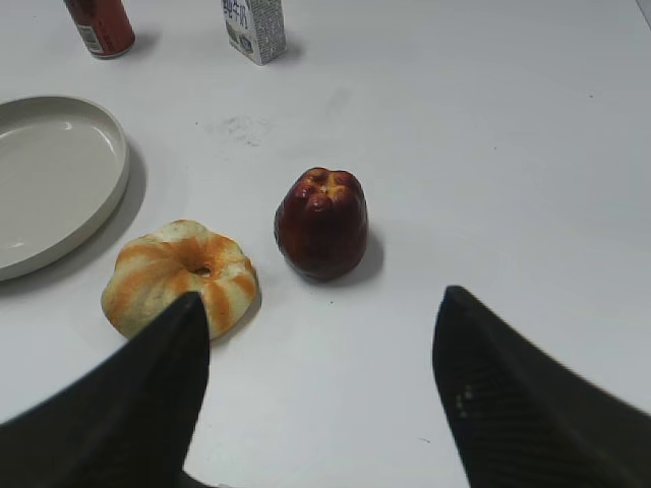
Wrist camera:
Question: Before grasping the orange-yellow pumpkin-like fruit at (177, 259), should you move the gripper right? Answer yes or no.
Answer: No.

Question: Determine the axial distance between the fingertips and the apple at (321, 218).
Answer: Approx. 20.5 centimeters.

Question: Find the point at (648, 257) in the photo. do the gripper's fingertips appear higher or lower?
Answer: Lower.

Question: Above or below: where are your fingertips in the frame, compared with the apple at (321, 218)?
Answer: Below.

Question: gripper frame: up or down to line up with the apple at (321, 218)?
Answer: Down.

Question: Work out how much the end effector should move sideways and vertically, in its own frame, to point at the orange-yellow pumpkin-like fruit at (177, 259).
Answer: Left by 10.4 centimeters, down by 10.4 centimeters.

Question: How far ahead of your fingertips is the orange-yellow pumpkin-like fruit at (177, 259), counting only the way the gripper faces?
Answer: Approx. 23.1 centimeters.

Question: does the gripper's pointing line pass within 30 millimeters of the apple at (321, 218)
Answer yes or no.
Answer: No.

